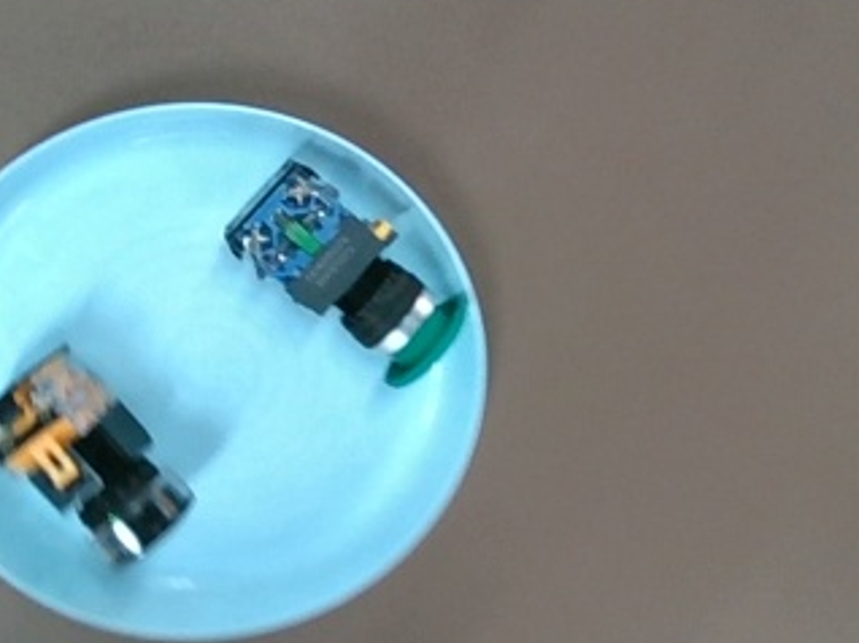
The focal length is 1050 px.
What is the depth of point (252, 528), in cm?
37.5
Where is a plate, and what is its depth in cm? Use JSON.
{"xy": [320, 468], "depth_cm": 37.6}
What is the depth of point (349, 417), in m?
0.373
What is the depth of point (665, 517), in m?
0.422
